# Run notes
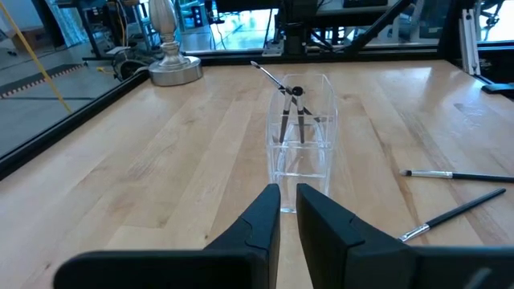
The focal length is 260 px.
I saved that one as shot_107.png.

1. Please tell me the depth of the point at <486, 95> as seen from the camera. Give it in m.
0.44 metres
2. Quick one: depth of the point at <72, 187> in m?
0.31 metres
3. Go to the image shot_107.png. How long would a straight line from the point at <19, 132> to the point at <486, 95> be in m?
2.94 metres
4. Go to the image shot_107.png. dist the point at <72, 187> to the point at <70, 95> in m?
3.08 metres
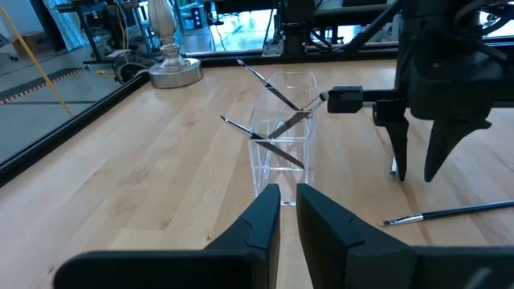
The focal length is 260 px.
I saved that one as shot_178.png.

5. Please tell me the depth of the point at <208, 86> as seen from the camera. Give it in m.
0.58 metres
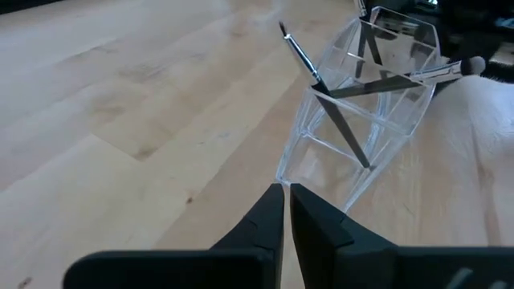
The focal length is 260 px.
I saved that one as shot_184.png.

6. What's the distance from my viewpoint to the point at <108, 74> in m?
0.23 metres
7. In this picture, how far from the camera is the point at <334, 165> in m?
0.20 metres
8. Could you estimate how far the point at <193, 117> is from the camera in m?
0.21 metres
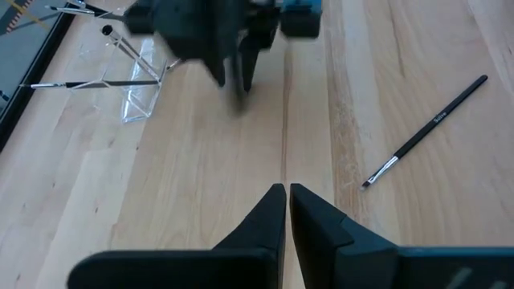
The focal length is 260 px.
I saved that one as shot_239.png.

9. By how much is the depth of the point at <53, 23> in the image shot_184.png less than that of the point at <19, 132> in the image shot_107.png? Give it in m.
1.88 metres
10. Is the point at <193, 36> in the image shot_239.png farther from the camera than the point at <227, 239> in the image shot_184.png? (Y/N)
Y
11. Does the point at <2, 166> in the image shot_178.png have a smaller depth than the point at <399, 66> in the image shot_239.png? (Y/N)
N
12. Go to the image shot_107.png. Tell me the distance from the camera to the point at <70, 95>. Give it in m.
2.75 metres
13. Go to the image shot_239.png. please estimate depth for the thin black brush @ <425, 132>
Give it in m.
0.21 metres
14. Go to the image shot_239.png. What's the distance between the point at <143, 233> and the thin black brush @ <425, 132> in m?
0.28 metres
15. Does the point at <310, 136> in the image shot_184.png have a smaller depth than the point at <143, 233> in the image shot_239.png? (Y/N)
Y
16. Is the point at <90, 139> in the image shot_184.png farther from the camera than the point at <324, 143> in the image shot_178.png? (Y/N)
N
